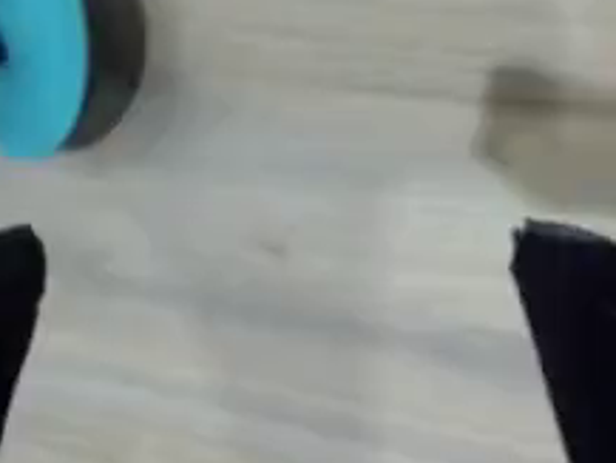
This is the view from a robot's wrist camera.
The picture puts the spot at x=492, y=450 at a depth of 45.3 cm.
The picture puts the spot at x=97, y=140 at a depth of 49.7 cm.
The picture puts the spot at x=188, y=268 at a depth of 49.3 cm.
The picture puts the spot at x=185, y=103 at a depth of 47.3 cm.
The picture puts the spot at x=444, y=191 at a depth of 43.4 cm.
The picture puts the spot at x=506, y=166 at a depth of 42.1 cm.
